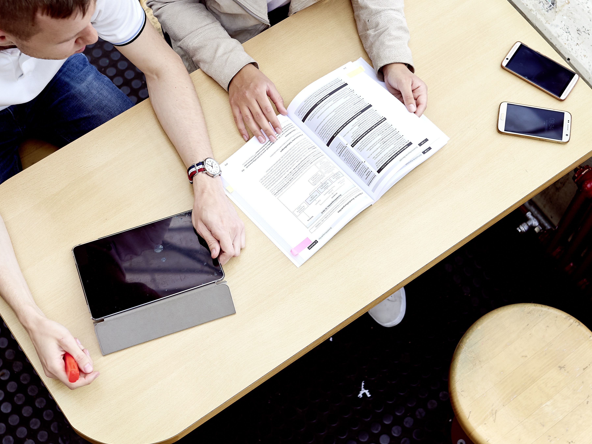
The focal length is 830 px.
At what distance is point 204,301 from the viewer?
70.5 inches

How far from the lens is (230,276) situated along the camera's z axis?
5.96 ft

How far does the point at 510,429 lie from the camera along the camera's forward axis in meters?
2.09

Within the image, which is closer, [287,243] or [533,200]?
[287,243]

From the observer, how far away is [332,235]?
6.02 feet

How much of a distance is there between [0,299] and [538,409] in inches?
51.6

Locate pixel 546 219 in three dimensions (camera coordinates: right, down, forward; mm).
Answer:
(845, -9, 2788)

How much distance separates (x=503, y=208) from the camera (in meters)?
1.86

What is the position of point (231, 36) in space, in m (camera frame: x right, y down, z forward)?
(-0.17, -0.51, 2.25)

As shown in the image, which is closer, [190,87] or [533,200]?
[190,87]

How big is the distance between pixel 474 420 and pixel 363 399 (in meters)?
0.58

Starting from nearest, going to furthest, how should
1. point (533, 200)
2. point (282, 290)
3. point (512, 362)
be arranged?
point (282, 290), point (512, 362), point (533, 200)

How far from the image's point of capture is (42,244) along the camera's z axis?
1.84 m

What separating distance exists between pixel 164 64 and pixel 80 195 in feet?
1.20

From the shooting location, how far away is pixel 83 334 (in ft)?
5.82

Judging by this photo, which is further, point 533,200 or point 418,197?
point 533,200

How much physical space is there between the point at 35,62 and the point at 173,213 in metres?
0.51

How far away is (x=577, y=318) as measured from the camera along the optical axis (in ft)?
8.65

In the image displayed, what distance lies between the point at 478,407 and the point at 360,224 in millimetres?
613

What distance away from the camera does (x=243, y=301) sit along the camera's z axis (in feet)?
5.89

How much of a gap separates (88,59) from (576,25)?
1.75m

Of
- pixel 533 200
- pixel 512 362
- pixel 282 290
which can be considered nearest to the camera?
pixel 282 290

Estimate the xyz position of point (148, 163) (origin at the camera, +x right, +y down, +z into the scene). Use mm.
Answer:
(-338, -136, 1923)
